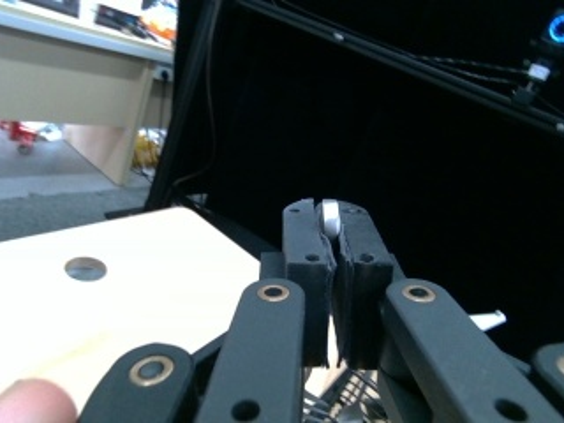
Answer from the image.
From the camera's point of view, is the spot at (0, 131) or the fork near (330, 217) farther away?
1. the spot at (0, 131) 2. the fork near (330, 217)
1.
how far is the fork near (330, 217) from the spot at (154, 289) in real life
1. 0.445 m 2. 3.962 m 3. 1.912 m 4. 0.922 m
1.
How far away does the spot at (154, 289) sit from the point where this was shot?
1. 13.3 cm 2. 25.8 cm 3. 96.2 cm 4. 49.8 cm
4.
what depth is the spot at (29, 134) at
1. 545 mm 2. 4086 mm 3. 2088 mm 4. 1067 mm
3.
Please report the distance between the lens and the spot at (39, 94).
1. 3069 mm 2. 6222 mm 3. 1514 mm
3.
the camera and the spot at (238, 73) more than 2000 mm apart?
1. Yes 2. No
2.
